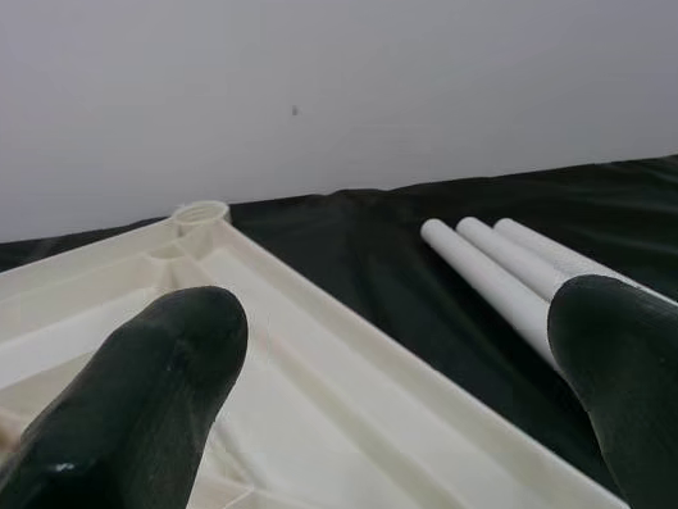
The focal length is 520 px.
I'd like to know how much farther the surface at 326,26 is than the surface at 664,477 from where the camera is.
Approximately 45.1 centimetres.

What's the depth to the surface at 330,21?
Maybe 51.9 centimetres.

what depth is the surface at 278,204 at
I'd say 58.3 centimetres.

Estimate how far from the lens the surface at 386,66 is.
55.3 centimetres from the camera.

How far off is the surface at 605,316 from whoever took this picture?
I'd say 8.4 centimetres.

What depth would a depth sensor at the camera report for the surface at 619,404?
It's roughly 8.1 centimetres from the lens.

